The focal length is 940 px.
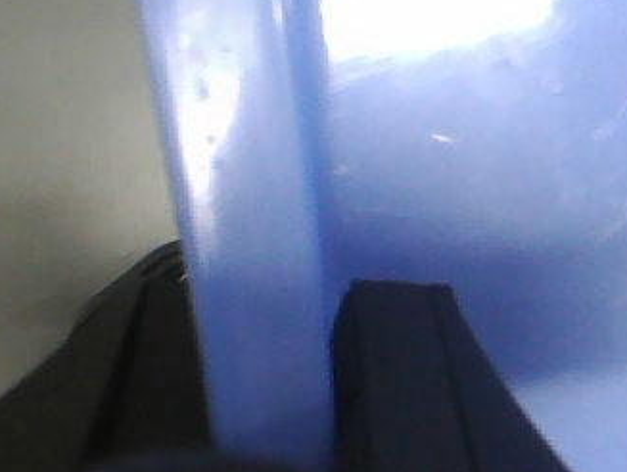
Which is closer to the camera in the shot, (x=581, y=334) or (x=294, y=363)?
(x=294, y=363)

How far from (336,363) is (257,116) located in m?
0.03

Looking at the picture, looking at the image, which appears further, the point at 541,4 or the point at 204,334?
the point at 541,4

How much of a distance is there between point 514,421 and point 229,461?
2.5 centimetres

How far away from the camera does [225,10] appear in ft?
0.26

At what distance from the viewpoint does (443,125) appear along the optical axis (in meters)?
0.12

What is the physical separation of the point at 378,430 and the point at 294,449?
1.1cm

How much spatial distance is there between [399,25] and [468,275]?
36 millimetres

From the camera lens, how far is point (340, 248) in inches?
5.23

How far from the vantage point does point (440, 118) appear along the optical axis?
122 mm

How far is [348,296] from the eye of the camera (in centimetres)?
10.8

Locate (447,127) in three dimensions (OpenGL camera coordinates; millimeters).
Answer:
(17, 14, -123)

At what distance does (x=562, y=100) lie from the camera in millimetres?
123

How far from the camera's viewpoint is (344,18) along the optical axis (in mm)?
118

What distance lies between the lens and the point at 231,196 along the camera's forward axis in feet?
0.28

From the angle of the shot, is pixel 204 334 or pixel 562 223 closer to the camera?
pixel 204 334

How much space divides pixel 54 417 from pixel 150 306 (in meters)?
0.02

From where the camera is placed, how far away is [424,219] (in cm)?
12.9

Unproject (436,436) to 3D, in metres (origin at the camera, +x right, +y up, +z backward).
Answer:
(0.010, -0.017, -0.081)

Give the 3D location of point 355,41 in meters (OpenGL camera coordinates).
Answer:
(0.005, 0.025, -0.119)
